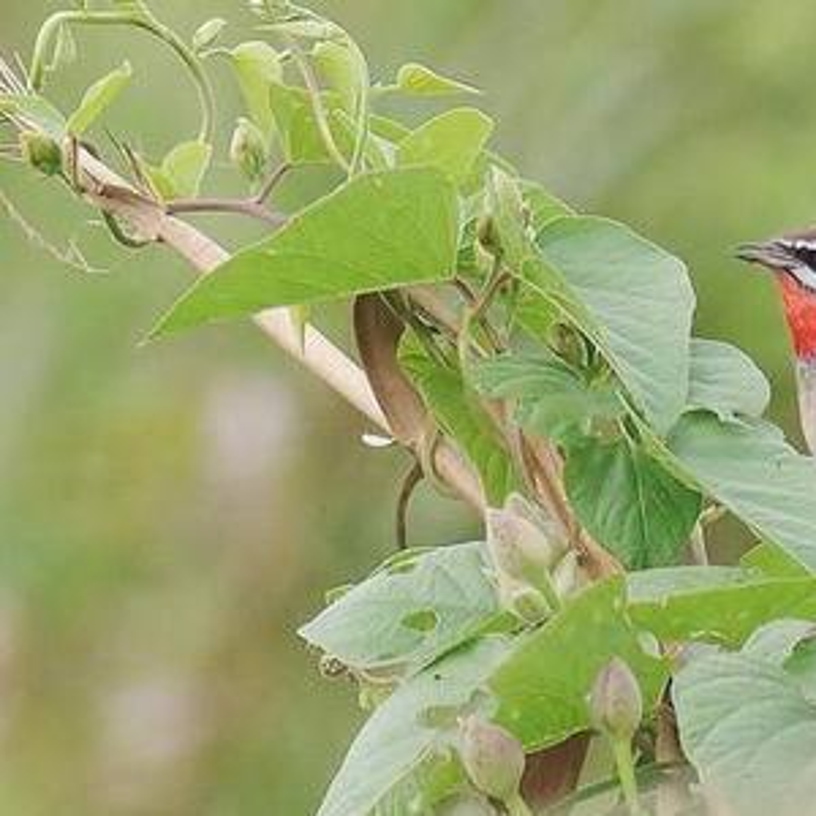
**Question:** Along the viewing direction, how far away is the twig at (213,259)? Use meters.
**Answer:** 1.350

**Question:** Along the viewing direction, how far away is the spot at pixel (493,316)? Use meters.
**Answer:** 1.340

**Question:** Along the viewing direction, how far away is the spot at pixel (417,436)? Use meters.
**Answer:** 1.343

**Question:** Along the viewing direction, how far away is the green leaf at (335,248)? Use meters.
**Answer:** 1.282

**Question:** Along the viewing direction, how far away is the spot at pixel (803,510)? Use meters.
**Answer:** 1.310

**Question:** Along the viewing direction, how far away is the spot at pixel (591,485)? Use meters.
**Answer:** 1.286

